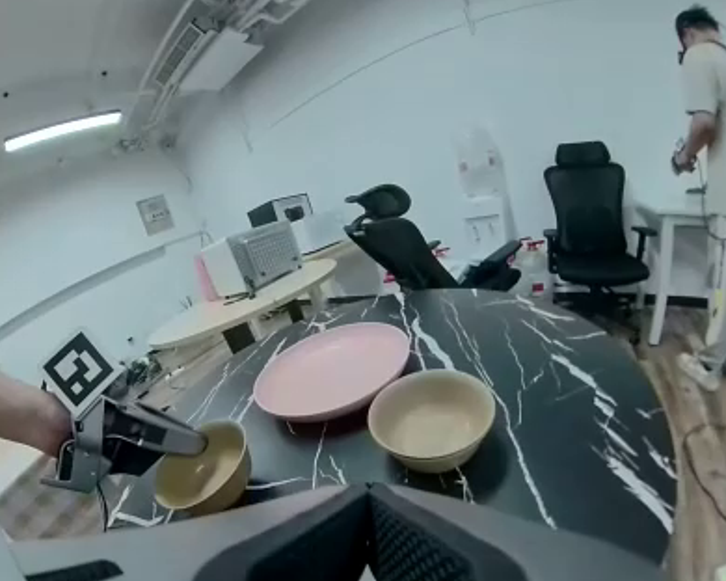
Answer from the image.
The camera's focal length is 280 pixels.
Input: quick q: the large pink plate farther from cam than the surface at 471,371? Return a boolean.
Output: true
